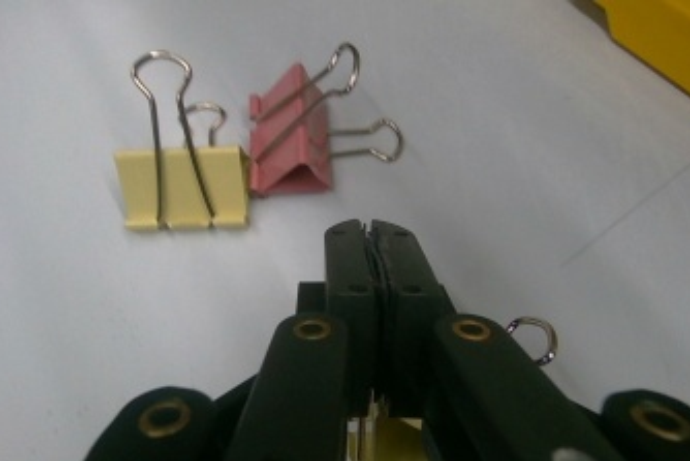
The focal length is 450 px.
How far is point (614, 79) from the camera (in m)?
0.176
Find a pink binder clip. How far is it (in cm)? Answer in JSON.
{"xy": [290, 112], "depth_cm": 15.4}
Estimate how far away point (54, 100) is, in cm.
18.1
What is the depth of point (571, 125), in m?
0.169
